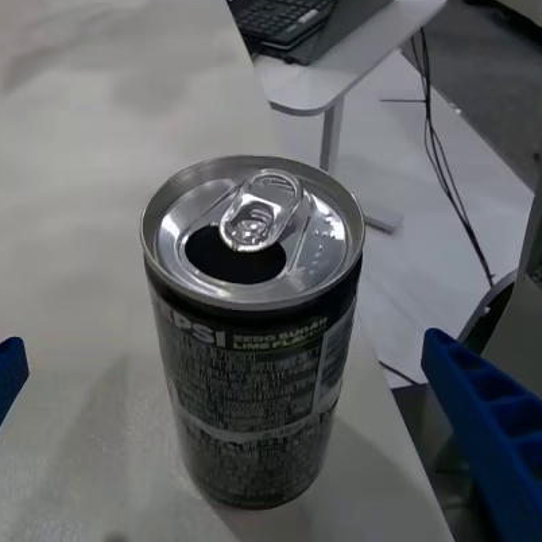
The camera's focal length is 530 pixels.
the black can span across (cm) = 4.8
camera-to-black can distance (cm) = 11.0
